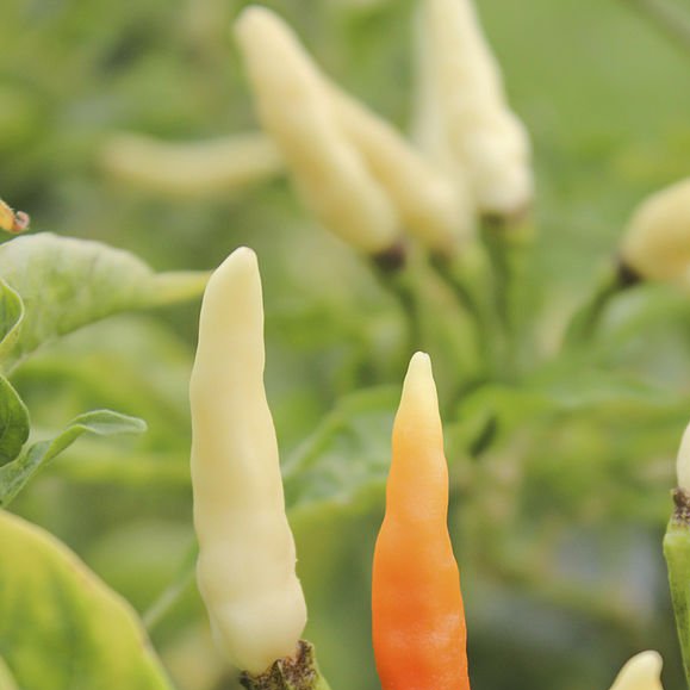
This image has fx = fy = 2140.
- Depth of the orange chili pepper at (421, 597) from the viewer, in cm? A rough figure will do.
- Around 19 centimetres.
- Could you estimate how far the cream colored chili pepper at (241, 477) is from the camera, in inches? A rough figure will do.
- Maybe 7 inches.
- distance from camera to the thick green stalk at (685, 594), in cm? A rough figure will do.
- The depth is 20 centimetres.
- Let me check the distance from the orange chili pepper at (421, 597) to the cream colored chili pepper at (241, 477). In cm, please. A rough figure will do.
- That's roughly 2 centimetres.
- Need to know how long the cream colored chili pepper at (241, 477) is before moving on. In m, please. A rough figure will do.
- Best guess, 0.04 metres.
